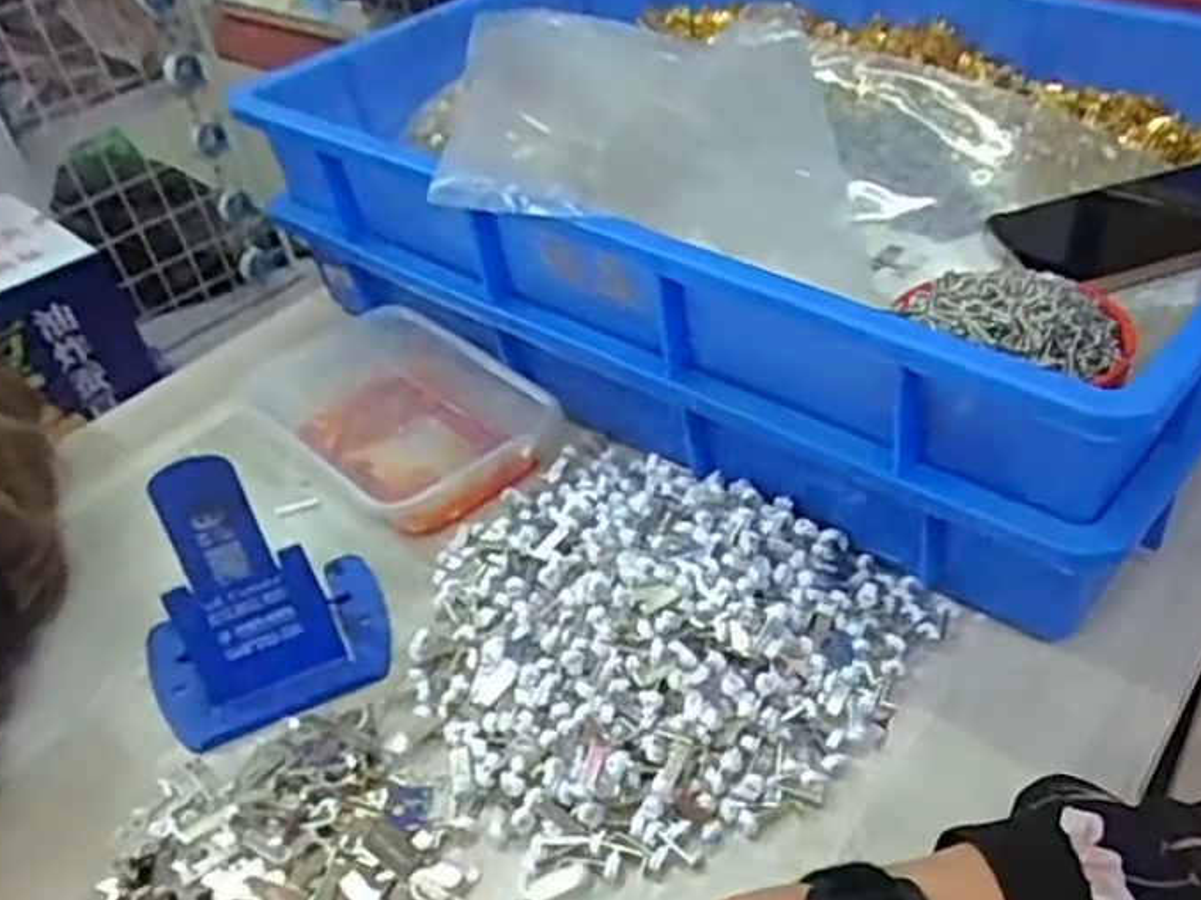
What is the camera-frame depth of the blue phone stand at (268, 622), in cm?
47.1
